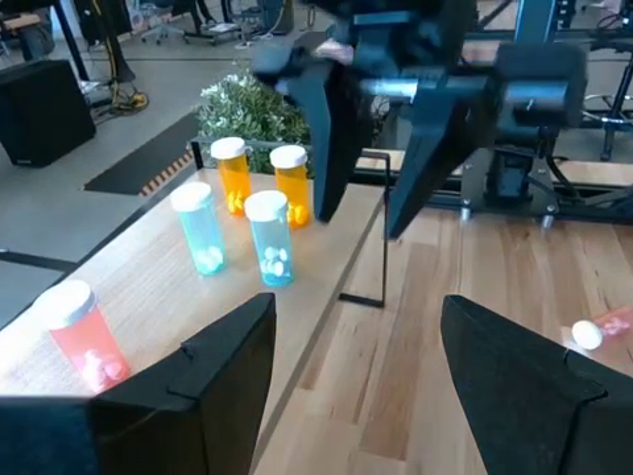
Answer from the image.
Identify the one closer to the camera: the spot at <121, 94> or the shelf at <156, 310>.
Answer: The shelf at <156, 310> is closer to the camera.
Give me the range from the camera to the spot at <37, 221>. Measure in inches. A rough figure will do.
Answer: The spot at <37, 221> sits about 94in away.
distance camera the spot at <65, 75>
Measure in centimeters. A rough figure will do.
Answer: The depth is 301cm.
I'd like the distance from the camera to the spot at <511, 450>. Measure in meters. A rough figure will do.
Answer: Somewhere near 0.08m.
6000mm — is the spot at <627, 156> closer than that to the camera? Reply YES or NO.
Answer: YES.
